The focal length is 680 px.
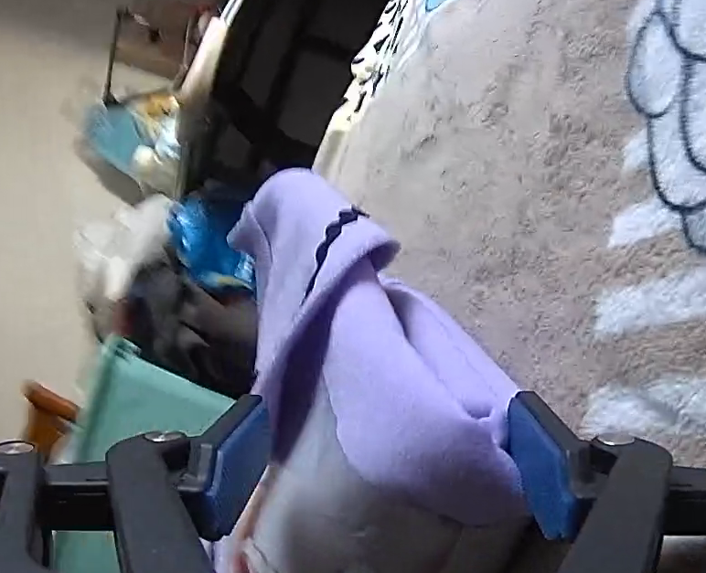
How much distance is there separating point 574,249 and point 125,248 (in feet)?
3.813

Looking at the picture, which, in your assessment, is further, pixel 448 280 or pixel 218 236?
pixel 218 236

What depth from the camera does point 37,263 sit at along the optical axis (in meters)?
1.523

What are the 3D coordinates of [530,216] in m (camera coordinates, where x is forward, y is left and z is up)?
(0.244, -0.065, 0.026)

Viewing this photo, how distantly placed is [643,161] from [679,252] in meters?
0.040

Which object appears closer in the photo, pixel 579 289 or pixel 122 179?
pixel 579 289

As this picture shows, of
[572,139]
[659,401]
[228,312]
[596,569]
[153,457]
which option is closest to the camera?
[596,569]

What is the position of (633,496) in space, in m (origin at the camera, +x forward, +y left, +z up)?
(0.077, -0.035, -0.027)

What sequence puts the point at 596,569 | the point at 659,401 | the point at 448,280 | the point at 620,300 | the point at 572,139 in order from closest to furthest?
the point at 596,569 < the point at 659,401 < the point at 620,300 < the point at 572,139 < the point at 448,280

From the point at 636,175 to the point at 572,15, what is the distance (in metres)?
0.113

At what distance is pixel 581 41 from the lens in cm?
24.5

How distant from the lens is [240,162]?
4.058 ft

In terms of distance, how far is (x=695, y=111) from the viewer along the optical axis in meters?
0.162

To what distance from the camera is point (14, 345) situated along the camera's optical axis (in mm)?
1470

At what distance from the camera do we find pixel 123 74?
1602 mm

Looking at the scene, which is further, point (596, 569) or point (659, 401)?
point (659, 401)

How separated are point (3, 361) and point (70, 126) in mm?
614

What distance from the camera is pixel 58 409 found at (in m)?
1.381

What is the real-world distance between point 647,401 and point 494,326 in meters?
0.099

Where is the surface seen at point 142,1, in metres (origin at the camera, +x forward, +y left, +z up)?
(1.726, 0.599, 0.789)

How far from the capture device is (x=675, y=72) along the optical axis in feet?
0.574

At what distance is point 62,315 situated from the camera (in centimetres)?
151.7

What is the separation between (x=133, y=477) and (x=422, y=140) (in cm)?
38.0
